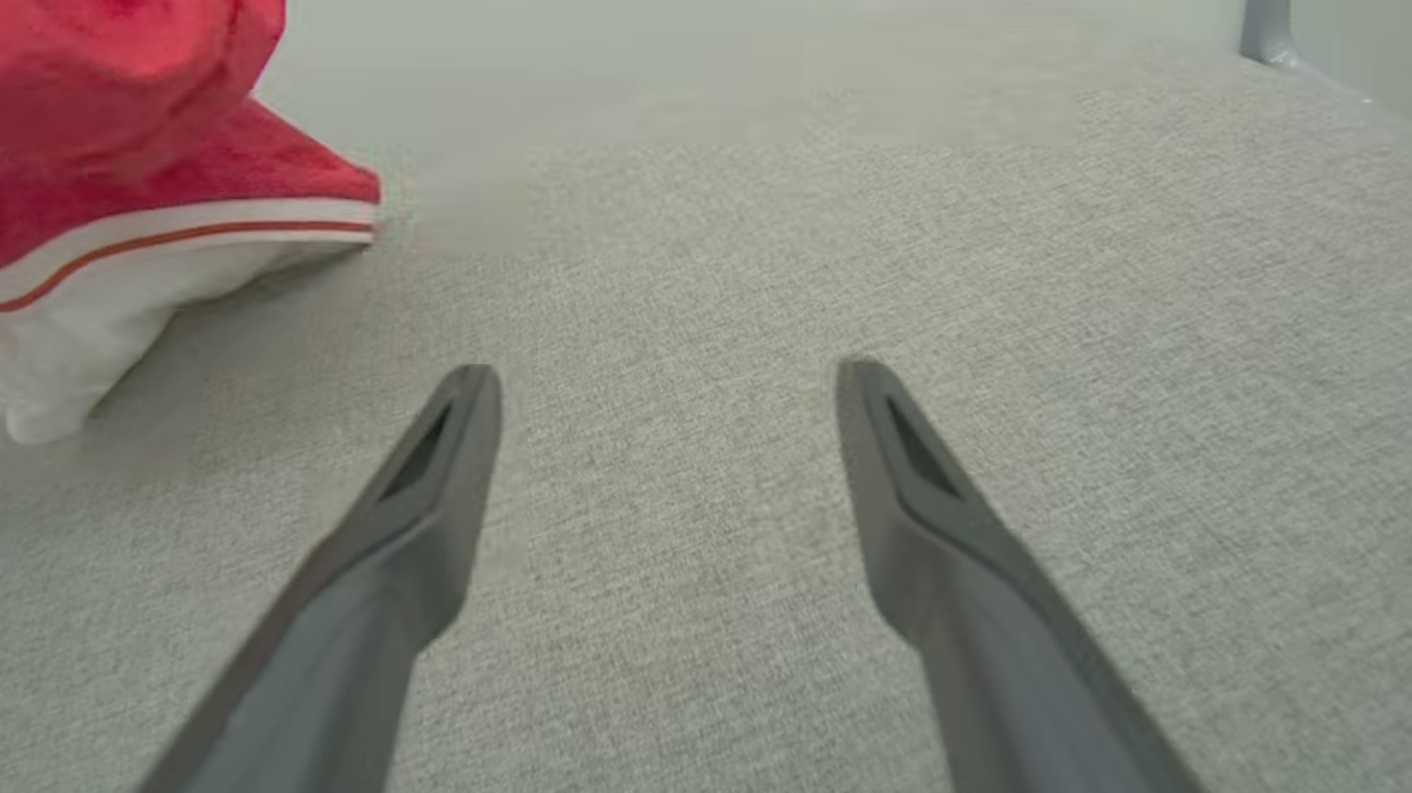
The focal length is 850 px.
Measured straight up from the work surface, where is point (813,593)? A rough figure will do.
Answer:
Its height is 0 centimeters.
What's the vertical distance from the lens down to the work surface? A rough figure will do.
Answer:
It's 17 centimeters up.
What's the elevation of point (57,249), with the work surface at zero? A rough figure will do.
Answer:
It's 7 centimeters up.
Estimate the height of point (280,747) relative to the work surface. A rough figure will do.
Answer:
Its height is 11 centimeters.
